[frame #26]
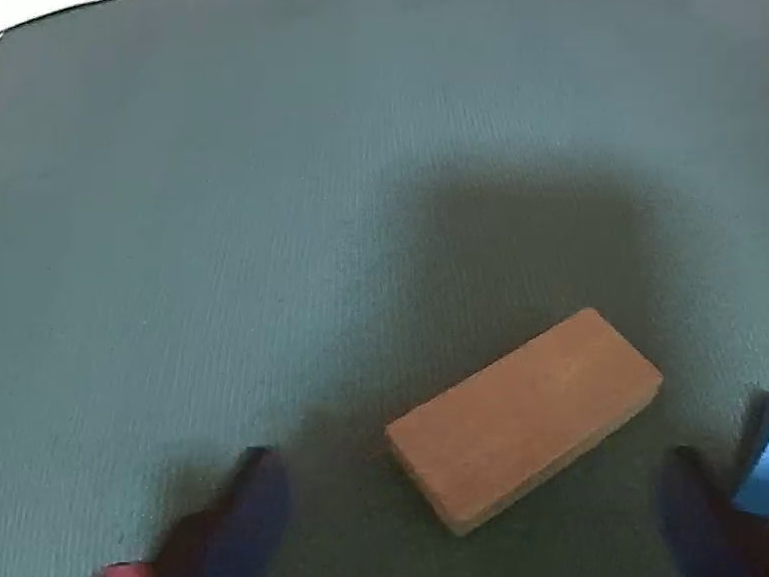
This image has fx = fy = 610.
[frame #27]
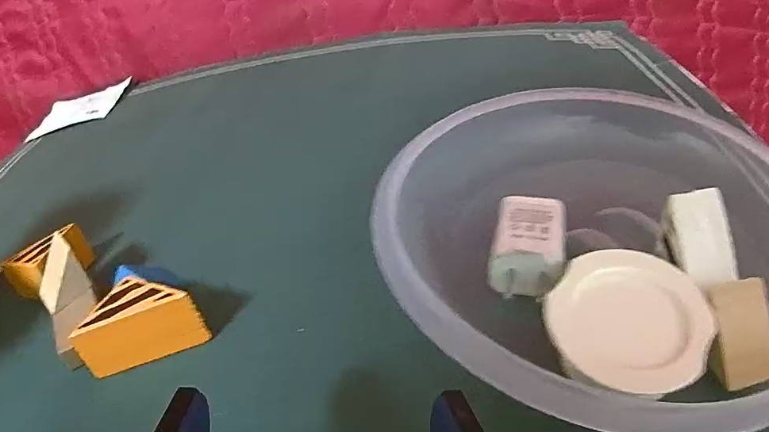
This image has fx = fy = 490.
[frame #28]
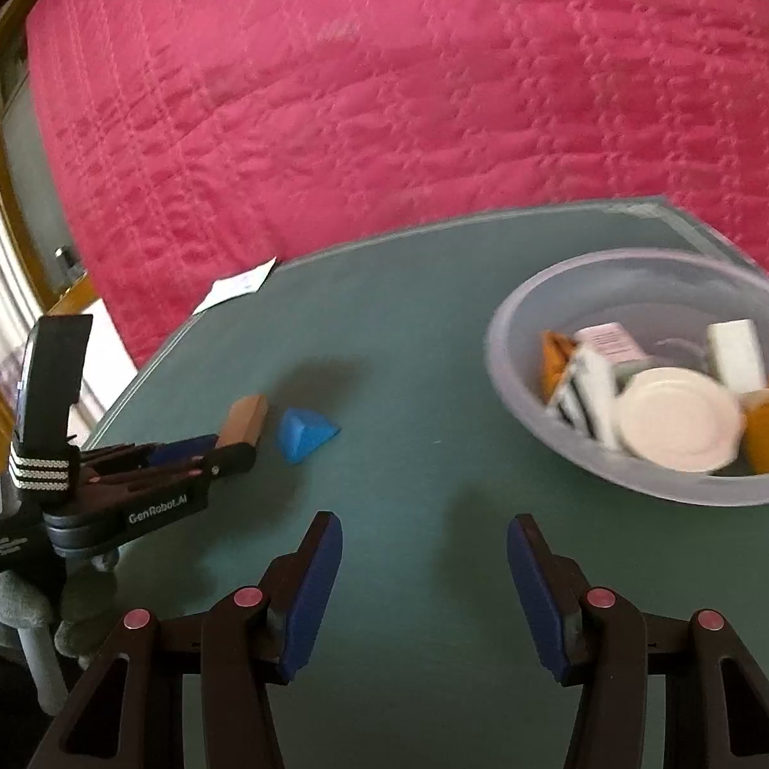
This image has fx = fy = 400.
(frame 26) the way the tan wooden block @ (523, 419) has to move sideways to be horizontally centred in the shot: left.
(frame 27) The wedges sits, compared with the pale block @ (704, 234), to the left in the photo.
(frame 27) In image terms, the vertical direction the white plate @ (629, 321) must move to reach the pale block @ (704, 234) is up.
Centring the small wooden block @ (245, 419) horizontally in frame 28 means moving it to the right.
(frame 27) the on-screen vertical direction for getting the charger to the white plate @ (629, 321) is down
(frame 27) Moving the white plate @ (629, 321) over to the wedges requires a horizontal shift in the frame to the left.
